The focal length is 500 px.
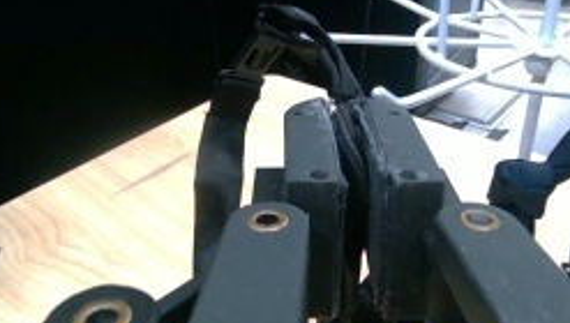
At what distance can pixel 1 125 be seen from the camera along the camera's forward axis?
1.019 metres

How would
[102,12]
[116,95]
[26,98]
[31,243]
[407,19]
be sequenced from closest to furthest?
[31,243], [26,98], [102,12], [116,95], [407,19]

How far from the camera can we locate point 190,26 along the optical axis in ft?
4.452

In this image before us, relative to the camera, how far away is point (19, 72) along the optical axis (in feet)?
3.329

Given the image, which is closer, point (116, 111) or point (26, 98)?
point (26, 98)

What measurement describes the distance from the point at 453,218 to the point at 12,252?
1.388 feet

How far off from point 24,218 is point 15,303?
10.3cm

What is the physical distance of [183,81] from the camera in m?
1.401

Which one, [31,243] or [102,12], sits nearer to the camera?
[31,243]

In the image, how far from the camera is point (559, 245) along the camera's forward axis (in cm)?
37.6

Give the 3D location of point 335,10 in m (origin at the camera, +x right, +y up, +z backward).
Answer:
(0.152, 0.450, -1.453)

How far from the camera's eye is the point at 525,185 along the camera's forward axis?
15.4 centimetres

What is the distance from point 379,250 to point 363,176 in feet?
0.050

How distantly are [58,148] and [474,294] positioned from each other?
1200 mm

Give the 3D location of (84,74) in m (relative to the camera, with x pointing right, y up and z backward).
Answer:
(-0.453, 0.197, -1.134)

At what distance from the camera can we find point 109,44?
116.7 cm

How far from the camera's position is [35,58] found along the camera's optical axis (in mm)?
1035
